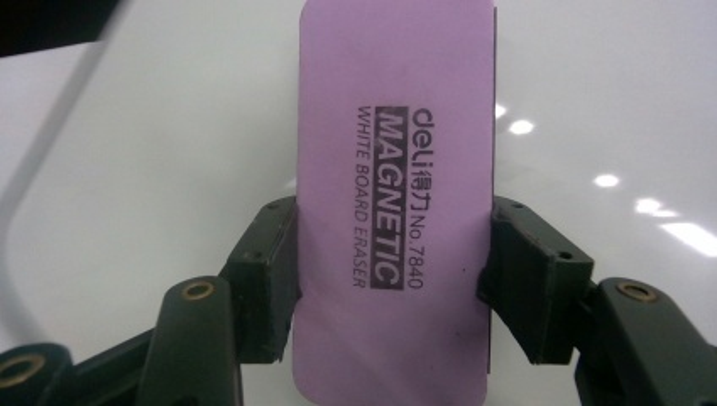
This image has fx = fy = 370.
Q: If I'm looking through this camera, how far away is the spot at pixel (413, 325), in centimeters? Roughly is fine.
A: 9 cm
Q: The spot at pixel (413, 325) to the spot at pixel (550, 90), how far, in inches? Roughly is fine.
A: 5 in
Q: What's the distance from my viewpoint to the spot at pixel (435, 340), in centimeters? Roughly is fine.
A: 9 cm
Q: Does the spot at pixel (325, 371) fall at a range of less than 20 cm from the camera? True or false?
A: true
